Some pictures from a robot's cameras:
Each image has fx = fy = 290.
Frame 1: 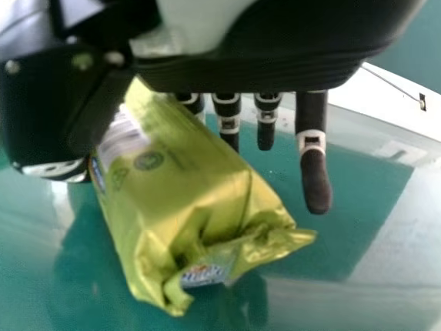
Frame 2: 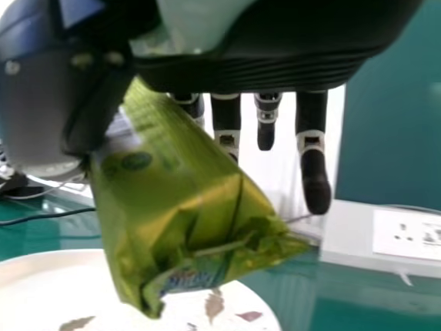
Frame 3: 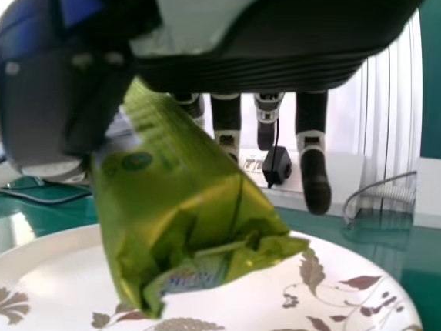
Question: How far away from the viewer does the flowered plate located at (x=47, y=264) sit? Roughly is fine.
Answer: 22 cm

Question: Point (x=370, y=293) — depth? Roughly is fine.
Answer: 17 cm

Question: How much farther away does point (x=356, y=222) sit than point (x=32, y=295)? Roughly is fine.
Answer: 21 cm

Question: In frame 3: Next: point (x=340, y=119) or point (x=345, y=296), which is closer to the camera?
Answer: point (x=345, y=296)

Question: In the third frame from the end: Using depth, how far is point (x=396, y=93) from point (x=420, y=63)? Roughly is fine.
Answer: 14 cm

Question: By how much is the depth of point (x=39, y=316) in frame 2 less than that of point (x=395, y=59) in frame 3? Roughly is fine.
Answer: 23 cm

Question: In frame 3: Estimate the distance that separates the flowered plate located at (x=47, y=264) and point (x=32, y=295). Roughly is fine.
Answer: 5 cm

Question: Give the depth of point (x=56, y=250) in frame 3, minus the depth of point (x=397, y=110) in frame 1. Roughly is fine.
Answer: -31 cm

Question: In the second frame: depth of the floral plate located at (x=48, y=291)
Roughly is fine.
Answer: 25 cm

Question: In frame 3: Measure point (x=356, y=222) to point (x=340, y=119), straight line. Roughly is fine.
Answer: 20 cm

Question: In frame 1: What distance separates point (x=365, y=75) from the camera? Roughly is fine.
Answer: 55 cm

